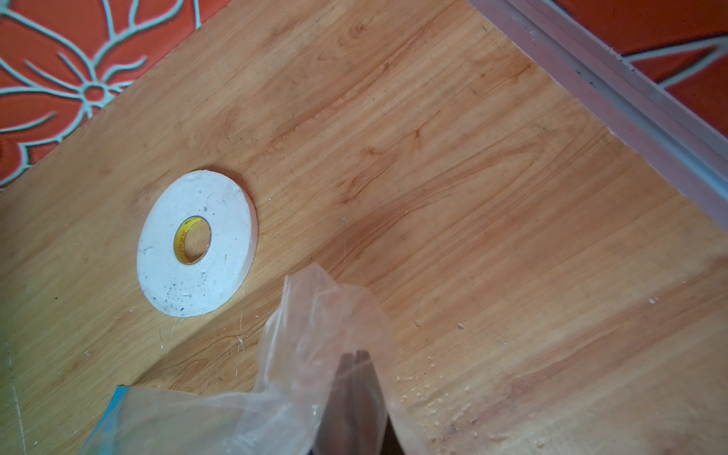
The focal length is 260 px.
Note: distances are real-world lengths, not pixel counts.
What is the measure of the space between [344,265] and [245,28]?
0.28 meters

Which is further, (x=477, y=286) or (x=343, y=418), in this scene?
(x=477, y=286)

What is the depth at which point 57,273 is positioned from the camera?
0.28 m

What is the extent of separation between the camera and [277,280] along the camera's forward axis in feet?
0.69

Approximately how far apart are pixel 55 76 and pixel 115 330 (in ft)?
0.98

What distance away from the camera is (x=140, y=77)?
317 mm

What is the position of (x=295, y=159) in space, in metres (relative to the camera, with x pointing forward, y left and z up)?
(0.232, 0.055, 0.053)

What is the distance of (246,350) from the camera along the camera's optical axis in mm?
204

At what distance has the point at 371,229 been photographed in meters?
0.20

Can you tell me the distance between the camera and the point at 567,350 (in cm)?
15.3

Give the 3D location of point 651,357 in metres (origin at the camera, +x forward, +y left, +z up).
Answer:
(0.143, -0.166, -0.071)

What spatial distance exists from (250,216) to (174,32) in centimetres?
28.4

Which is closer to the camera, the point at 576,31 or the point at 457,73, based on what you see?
the point at 457,73

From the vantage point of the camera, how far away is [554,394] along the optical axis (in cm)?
15.0

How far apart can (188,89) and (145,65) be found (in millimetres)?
116

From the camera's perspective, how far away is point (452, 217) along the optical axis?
0.19m

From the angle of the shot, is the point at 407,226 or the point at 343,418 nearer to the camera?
the point at 343,418
